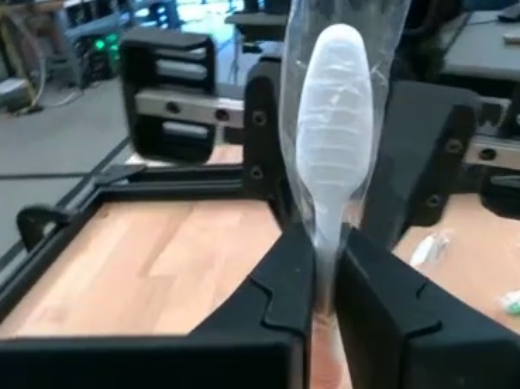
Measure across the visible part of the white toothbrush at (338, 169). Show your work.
Real span ≈ 1.5 cm
Edge pixels: (298, 169), (368, 169)
Span in pixels = 368 − 298 = 70 px
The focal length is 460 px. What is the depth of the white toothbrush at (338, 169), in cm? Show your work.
Depth = focal length × real span / span in pixels = 460 × 1.5 / 70 = 9.9 cm
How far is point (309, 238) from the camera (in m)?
0.096
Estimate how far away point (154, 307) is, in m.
0.442
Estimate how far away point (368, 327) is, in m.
0.074
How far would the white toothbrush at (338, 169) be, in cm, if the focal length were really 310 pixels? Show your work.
Depth = focal length × real span / span in pixels = 310 × 1.5 / 70 = 6.6 cm
